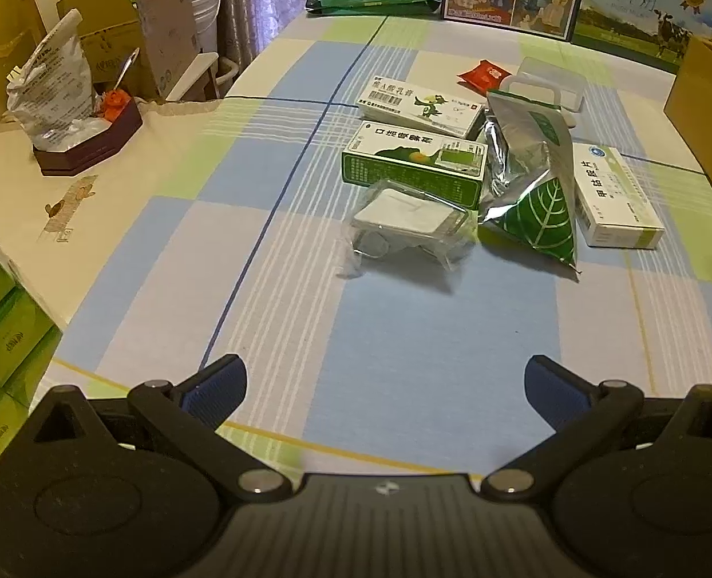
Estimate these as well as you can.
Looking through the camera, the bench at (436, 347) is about 25.9 centimetres away.
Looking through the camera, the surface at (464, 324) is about 26.8 centimetres away.
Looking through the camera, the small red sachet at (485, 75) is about 44.0 centimetres away.
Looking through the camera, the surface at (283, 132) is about 39.7 centimetres away.
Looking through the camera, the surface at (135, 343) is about 25.8 centimetres away.
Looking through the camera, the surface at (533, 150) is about 30.6 centimetres away.
